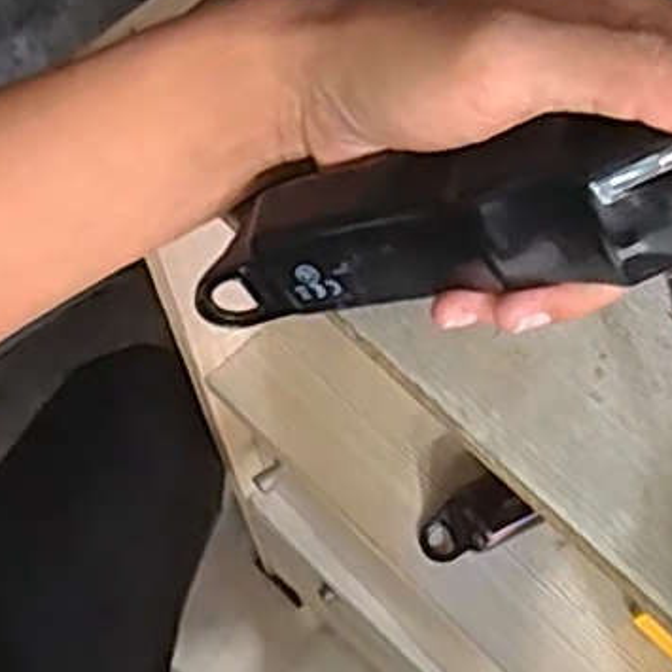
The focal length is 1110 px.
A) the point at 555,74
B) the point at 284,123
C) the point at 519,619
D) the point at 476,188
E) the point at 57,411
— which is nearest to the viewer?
the point at 555,74

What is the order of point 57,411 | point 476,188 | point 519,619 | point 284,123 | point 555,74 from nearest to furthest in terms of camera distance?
point 555,74, point 476,188, point 284,123, point 519,619, point 57,411

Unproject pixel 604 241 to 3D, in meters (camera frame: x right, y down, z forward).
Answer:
(0.070, -0.024, 0.286)

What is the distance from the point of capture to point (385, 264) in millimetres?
306

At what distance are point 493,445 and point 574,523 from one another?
3.2 cm

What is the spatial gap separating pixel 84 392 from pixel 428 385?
1.543ft

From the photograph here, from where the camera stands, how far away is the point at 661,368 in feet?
1.10

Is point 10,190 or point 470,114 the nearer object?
point 470,114

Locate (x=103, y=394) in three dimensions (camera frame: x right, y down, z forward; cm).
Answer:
(-15.8, 4.0, 75.8)

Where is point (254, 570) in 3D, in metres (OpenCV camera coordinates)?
(-0.087, 0.253, 1.187)

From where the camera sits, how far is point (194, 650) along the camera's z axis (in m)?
1.15

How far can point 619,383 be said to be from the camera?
333mm

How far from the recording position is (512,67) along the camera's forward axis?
0.25 metres

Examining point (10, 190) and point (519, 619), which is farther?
point (519, 619)

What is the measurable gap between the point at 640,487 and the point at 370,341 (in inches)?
3.58

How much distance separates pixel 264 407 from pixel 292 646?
0.63m

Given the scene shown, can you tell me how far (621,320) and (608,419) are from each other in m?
0.03

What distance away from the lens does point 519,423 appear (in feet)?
1.08

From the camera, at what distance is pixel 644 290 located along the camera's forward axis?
344 mm

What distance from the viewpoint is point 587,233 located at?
287 millimetres

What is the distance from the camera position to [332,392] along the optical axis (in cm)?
61.6

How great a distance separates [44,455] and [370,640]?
0.55 meters

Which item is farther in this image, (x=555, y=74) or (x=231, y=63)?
(x=231, y=63)
